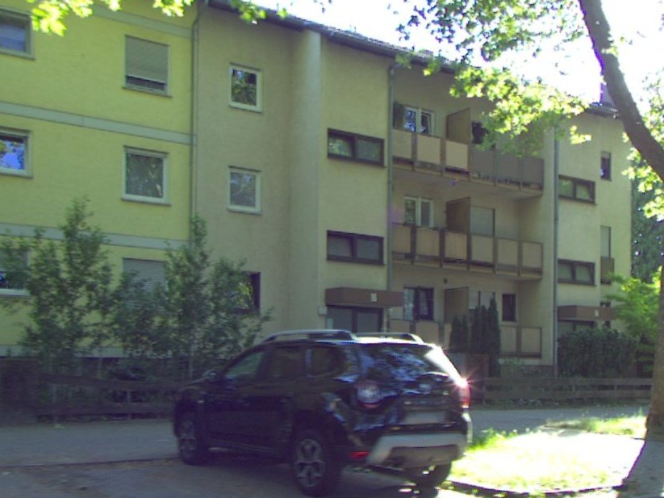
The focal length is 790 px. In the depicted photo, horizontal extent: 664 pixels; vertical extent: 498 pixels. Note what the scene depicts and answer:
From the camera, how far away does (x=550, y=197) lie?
28.4 metres

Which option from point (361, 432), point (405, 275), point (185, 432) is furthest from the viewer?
point (405, 275)

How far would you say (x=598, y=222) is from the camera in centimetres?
3247

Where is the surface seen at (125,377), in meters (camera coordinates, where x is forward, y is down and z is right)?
(14.47, 2.31, -3.89)

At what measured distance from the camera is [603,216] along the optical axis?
3267 centimetres

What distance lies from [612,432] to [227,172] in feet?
40.1

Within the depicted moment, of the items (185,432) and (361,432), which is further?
(185,432)

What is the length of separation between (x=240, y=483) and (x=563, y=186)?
22.9 meters

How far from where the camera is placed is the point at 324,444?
7.84m

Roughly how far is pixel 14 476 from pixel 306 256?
1444 centimetres

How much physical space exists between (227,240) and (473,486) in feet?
46.6

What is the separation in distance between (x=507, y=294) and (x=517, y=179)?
380 cm

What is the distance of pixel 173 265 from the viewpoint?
62.6 ft

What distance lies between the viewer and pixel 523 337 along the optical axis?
27639mm

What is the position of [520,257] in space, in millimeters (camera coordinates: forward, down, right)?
(27797, 366, 6196)

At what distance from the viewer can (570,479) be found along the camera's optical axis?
29.9ft

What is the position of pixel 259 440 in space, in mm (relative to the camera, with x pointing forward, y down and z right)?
(8893, 2096, -830)

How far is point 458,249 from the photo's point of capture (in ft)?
85.2

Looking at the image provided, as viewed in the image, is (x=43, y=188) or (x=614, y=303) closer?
(x=43, y=188)

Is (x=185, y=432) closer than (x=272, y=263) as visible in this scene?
Yes

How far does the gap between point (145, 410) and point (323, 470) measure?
335 inches

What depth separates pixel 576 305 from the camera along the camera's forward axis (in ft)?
90.6

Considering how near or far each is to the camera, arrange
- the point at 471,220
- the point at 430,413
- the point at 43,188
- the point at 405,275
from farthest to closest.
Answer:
the point at 471,220, the point at 405,275, the point at 43,188, the point at 430,413
